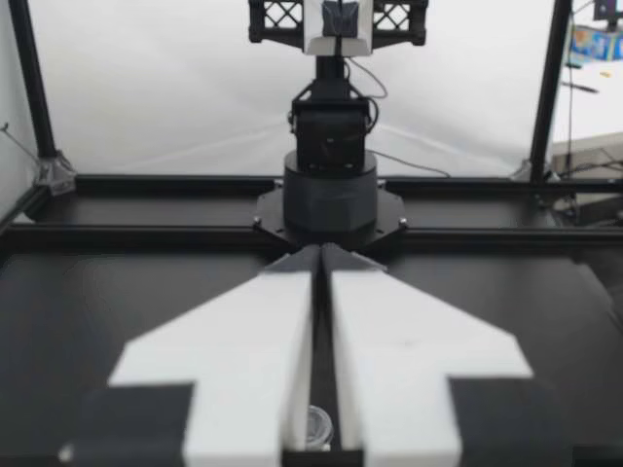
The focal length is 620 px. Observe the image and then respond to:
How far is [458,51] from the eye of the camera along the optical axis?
2.802 ft

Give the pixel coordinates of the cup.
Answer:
[316,424]

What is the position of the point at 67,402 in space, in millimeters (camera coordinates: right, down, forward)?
(-216, 142, 510)

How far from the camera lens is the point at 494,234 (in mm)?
750

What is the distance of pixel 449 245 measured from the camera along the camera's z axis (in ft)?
2.46

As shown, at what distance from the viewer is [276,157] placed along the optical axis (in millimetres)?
945

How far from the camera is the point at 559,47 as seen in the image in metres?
0.82

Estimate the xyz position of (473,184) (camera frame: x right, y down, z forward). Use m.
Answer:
(0.204, -0.066, 0.887)

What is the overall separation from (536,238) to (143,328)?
463 millimetres

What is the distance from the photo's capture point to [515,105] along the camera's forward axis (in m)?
0.89

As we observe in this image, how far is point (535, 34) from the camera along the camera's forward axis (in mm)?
842

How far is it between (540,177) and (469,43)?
0.22m

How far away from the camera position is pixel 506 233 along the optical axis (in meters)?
0.75
